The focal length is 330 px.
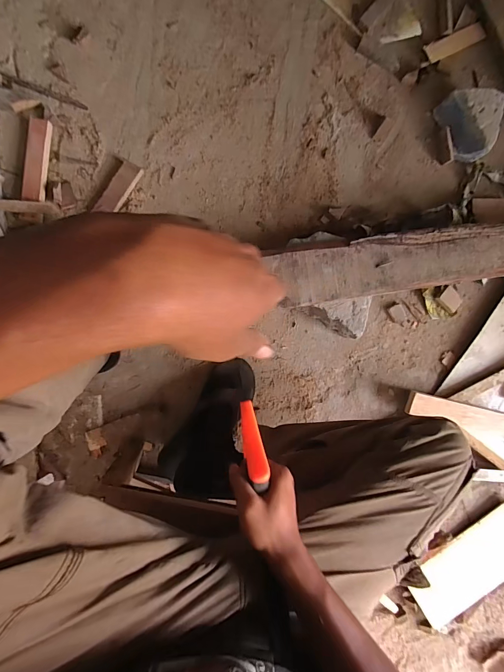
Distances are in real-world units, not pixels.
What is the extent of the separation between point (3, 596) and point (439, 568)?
3.198 feet

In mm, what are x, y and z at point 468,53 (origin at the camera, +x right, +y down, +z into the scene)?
(500, -655, 761)

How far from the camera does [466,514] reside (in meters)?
0.813

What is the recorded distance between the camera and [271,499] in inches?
14.17

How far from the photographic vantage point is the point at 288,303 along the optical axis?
639 mm

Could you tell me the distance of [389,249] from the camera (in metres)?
0.663

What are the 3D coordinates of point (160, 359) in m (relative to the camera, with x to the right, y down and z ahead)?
(-0.192, 0.050, 0.693)

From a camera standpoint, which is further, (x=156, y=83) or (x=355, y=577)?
(x=156, y=83)

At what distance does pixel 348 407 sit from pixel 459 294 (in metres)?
0.386

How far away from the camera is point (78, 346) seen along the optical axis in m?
0.115

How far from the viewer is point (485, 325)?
784mm

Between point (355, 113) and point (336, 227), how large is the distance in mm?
267

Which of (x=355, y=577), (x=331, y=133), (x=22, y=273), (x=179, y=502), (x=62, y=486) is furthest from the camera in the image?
(x=331, y=133)

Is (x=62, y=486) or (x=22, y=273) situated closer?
(x=22, y=273)

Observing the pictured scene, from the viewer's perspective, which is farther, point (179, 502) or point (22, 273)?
point (179, 502)

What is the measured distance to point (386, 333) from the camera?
766 mm

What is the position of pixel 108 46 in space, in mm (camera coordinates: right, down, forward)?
(-288, -584, 662)

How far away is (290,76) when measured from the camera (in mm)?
719

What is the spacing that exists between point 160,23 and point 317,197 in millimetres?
475

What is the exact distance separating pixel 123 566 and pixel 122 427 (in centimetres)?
43.9

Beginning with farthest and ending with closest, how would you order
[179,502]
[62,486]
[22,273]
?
[62,486]
[179,502]
[22,273]

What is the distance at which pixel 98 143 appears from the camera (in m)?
0.668

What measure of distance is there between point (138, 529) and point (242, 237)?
1.856 feet
